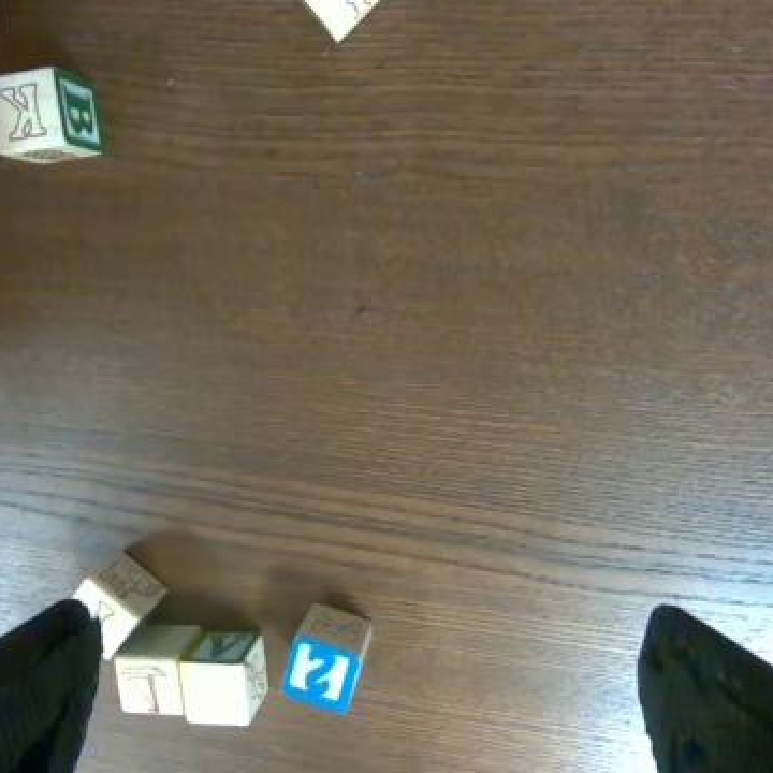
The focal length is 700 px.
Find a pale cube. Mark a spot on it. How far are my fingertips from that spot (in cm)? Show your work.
Where the fingertips would meet: pixel (364, 640), depth ≈ 9.5 cm
Pale cube: pixel (153, 647), depth ≈ 32.0 cm
Ahead = object depth - fingertip depth = 32.0 - 9.5 = 22.5 cm
Right of the fingertips ≈ -9.7 cm
Down from the fingertips ≈ 8.6 cm
Total distance = sqrt(ahead^2 + right^2 + down^2) = sqrt(22.5^2 + (-9.7)^2 + 8.6^2) = 26.0 cm
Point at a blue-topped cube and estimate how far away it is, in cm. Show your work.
Location: (321, 673)
Opposite edges: (311, 705), (342, 613)
Size in the image = sqrt((342 - 311)^2 + (705 - 613)^2) = 97 px
Actual size ≈ 4.0 cm
Depth = focal length * actual size / size in the image = 700 * 4.0 / 97 = 28.9 cm
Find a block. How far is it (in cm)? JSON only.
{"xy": [44, 110], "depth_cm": 27.6}
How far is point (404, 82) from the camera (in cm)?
28.2
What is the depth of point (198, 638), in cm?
32.8
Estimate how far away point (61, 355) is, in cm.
32.8
